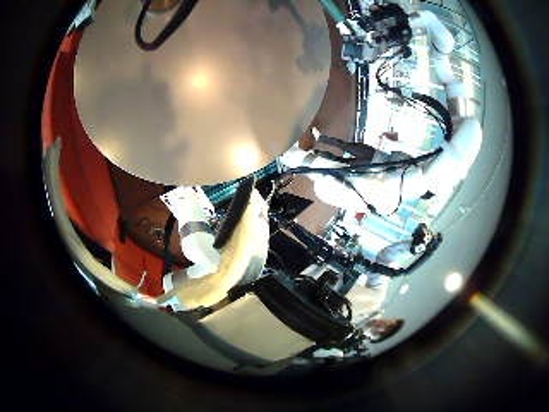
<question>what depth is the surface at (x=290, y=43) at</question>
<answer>367 mm</answer>
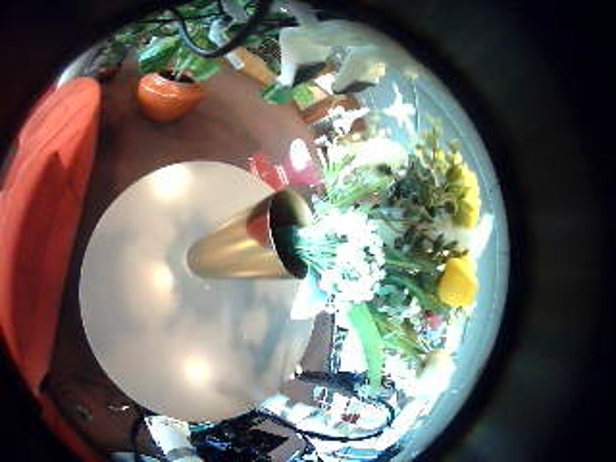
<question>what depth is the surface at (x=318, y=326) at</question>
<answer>2253 mm</answer>
